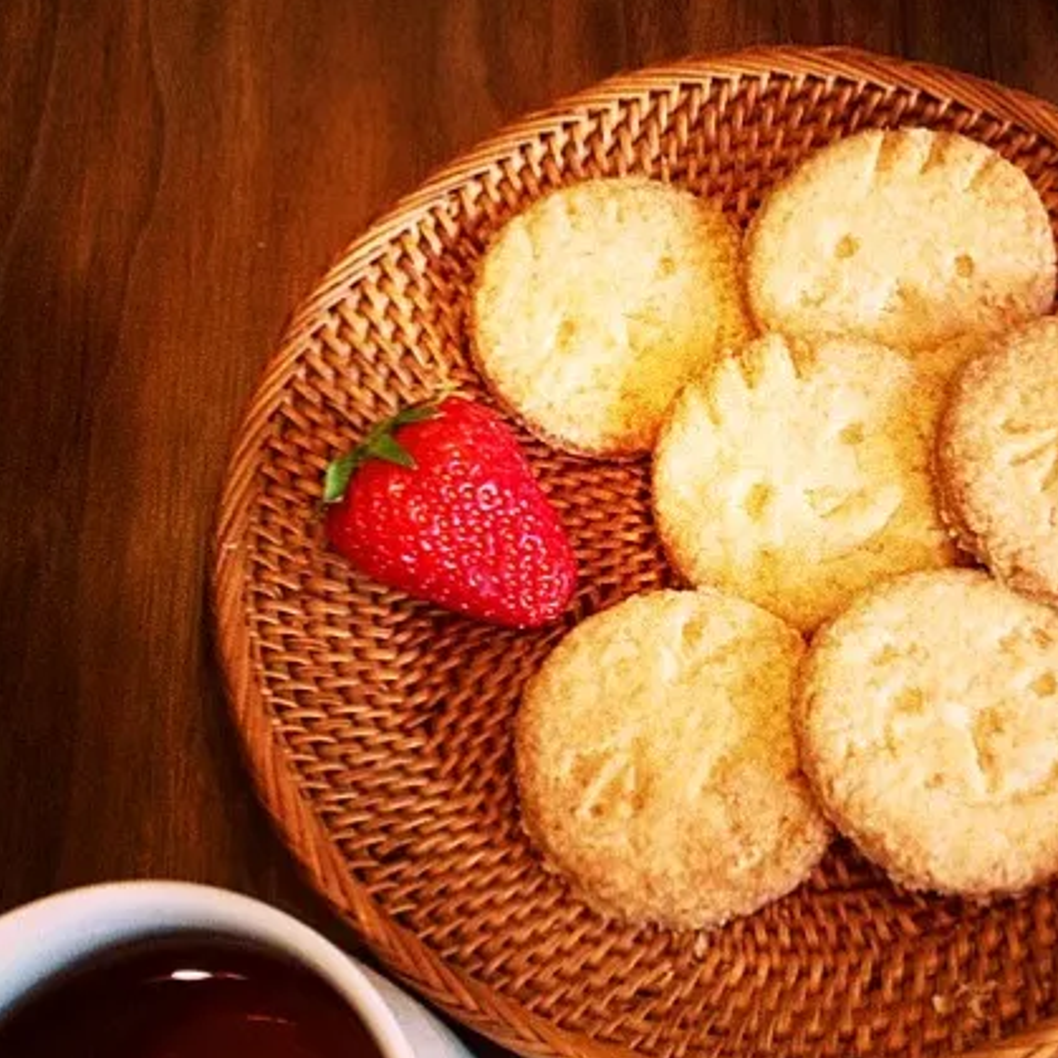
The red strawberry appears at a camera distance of 43 centimeters.
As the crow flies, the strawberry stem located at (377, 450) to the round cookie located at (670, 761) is 7 centimeters.
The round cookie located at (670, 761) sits 42 centimeters from the camera.
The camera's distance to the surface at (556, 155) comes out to 47 centimeters.
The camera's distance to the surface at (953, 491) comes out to 43 centimeters.
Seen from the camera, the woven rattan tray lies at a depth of 43 centimeters.
